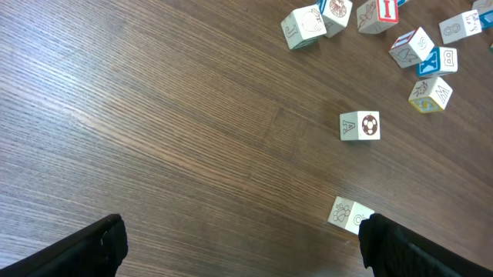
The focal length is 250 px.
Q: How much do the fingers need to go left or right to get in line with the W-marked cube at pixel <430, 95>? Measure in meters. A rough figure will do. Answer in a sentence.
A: The left-right offset of the W-marked cube at pixel <430, 95> with respect to the end effector is 0.22 m to the right.
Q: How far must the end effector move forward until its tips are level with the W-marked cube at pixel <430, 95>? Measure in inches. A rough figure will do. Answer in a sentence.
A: The remaining forward travel before the fingers are even with the W-marked cube at pixel <430, 95> is 9 in.
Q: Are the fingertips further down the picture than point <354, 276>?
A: No.
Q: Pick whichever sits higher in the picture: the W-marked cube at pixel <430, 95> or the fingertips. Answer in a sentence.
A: In the picture, the W-marked cube at pixel <430, 95> appears higher than the fingertips.
